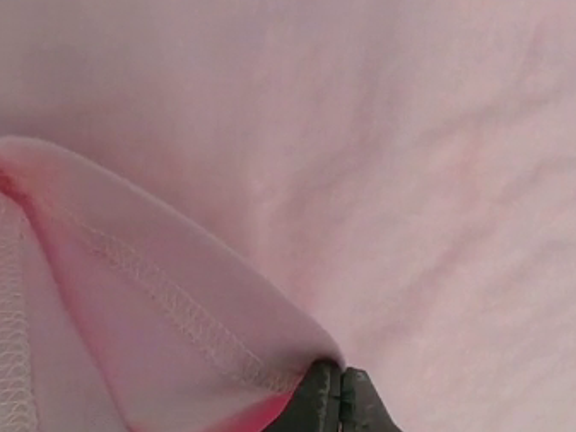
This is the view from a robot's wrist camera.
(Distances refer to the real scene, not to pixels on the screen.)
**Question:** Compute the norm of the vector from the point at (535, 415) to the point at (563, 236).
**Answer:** 2.7 inches

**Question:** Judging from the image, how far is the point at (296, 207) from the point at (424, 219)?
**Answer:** 1.6 inches

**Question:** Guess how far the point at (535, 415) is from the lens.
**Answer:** 9.1 inches

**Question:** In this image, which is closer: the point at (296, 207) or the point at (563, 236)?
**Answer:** The point at (296, 207)

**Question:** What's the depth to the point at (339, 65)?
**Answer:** 7.3 inches

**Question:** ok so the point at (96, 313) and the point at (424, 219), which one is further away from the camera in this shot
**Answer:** The point at (424, 219)

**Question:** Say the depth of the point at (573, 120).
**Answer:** 8.3 inches

